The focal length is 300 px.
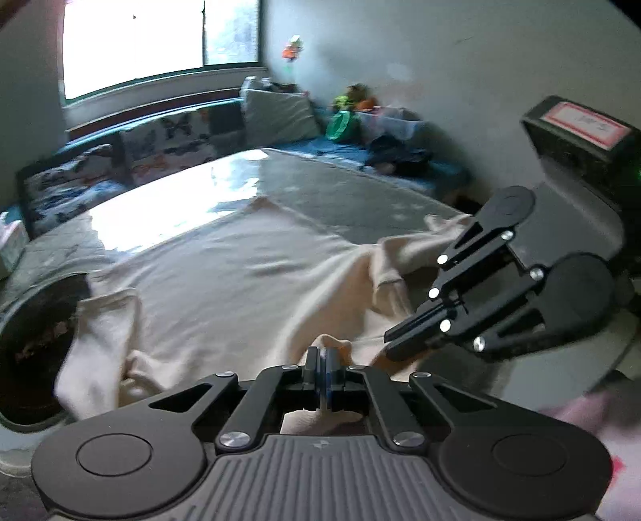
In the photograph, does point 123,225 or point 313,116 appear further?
point 313,116

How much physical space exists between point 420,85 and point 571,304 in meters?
2.199

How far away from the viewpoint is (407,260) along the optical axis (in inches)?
10.73

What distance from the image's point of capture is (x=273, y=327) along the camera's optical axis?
24.3cm

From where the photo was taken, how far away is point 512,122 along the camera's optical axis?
1.396m

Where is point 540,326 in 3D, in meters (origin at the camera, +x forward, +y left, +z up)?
(0.116, -0.105, -0.021)

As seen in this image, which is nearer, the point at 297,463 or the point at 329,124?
the point at 297,463

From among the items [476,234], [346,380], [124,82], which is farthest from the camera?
[124,82]

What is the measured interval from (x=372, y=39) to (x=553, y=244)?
243.4 cm

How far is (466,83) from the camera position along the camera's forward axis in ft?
4.826

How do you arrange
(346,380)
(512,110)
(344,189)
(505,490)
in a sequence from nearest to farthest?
1. (505,490)
2. (346,380)
3. (344,189)
4. (512,110)

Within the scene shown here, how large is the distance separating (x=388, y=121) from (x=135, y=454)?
2067 mm

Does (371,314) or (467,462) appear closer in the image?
(467,462)

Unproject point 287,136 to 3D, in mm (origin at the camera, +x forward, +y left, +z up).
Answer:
(2034, 267, 1096)

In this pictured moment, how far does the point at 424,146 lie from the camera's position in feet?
6.138

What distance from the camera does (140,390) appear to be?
6.61 inches

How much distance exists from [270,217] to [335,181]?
186 millimetres

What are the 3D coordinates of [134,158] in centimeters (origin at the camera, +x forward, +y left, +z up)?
(142.6, 114.5, 75.4)

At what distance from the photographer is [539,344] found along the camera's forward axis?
109 millimetres

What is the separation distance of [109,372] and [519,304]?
0.909 ft

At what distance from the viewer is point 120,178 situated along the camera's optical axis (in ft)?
4.621

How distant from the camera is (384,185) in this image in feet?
1.694

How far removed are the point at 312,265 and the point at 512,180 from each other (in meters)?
1.899
